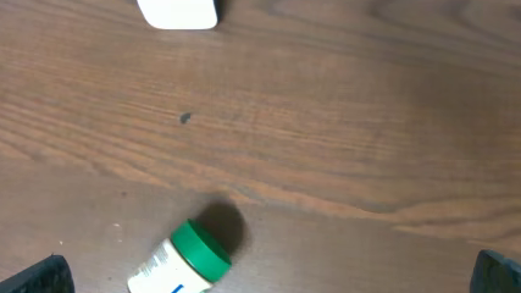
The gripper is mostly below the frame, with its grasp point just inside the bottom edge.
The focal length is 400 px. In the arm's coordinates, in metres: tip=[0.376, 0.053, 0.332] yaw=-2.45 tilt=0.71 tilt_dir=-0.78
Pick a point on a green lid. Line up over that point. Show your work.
Green lid: pixel (197, 244)
Where the gripper would land: (293, 265)
Gap right in the picture ≈ -0.091 m
Gap up in the picture ≈ 0.019 m
Picture right, in the arm's axes = (cos(yaw), sin(yaw)) = (cos(-2.45), sin(-2.45)) = (-0.770, -0.638)
Picture up, in the arm's axes = (-sin(yaw), cos(yaw)) = (0.638, -0.770)
Move = gap right * picture right + gap up * picture up = -0.091 * (-0.770, -0.638) + 0.019 * (0.638, -0.770) = (0.082, 0.043) m
New position = tip + move = (0.376, 0.053) + (0.082, 0.043) = (0.458, 0.096) m
Length of the move = sqrt(0.082^2 + 0.043^2) = 0.093 m
Lined up already (within 0.02 m)? 0.093 >= 0.02, so no
